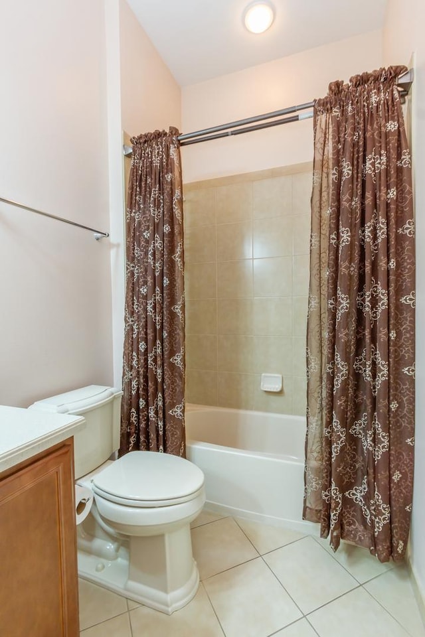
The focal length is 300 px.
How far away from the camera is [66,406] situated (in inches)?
48.7

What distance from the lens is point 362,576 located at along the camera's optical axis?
127 cm

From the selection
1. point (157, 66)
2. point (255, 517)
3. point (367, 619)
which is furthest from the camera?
point (157, 66)

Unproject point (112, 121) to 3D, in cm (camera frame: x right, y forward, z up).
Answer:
(-58, 177, 116)

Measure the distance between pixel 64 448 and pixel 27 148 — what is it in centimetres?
124

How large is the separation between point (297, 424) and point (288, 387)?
0.26m

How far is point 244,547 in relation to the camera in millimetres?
1452

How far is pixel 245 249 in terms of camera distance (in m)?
2.24

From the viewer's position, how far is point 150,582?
3.89 ft

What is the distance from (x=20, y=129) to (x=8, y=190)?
10.7 inches

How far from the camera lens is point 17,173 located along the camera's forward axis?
4.06ft

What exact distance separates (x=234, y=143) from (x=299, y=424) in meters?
2.10

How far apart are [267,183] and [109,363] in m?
1.64

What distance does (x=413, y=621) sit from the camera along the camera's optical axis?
108 centimetres

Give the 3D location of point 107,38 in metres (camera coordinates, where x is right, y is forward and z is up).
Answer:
(-0.60, 1.74, 1.61)

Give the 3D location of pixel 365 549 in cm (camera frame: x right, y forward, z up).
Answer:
(73, 144, -110)

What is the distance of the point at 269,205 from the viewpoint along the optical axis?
7.12 ft

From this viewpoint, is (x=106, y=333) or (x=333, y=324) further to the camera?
(x=106, y=333)

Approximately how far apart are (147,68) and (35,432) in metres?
2.31

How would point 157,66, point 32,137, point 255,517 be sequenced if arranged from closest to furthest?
point 32,137 < point 255,517 < point 157,66

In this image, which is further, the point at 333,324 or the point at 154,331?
the point at 154,331

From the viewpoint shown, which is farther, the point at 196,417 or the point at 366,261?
the point at 196,417

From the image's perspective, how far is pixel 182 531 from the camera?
121 centimetres
